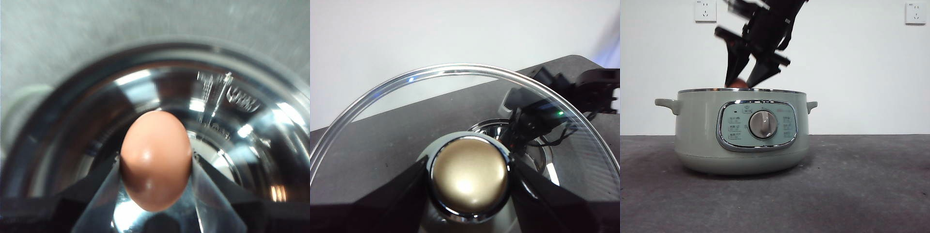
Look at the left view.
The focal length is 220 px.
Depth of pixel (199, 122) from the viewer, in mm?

Roughly 234mm from the viewpoint.

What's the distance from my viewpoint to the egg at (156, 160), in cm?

It's roughly 10.9cm from the lens.

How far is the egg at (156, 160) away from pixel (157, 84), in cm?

I get 9.7cm.

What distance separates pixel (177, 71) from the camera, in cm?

About 17.6cm.

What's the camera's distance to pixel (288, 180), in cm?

17.6cm, roughly.

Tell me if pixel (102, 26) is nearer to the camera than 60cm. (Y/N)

Y.

